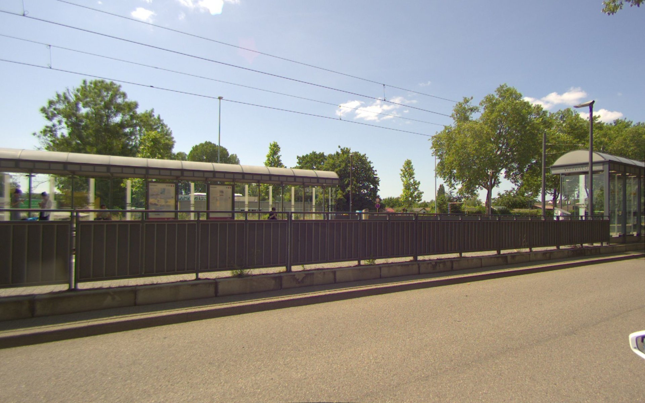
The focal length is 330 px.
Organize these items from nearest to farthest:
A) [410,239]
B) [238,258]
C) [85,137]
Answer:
[238,258] < [410,239] < [85,137]

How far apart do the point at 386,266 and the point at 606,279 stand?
5.21 metres

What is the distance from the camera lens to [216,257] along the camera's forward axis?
16.0 ft

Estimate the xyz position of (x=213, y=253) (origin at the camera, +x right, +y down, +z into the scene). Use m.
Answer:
(-1.61, 0.68, 4.78)

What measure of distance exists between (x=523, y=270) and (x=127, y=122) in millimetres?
45971

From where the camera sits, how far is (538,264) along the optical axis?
837 centimetres

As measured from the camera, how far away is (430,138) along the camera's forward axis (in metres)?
52.5

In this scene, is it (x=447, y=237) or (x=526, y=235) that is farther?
(x=526, y=235)

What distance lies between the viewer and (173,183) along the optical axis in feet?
52.8

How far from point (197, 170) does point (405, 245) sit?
1140 cm

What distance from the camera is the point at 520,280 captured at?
22.8 feet

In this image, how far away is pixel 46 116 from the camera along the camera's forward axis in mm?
39039

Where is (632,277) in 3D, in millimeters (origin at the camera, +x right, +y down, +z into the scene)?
(7075, 1641, 7622)

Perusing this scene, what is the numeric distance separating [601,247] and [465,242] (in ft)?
22.2

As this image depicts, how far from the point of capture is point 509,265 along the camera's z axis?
26.3ft

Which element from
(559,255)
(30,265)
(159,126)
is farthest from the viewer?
(159,126)

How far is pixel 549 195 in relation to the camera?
56913 millimetres

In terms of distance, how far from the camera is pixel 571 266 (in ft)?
28.6

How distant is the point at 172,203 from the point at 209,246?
12687 mm

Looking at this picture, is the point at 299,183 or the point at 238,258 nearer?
the point at 238,258

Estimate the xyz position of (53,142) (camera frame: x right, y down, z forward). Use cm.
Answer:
(-3439, -750, 4186)

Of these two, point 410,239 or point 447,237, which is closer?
point 410,239

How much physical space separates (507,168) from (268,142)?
3259 cm
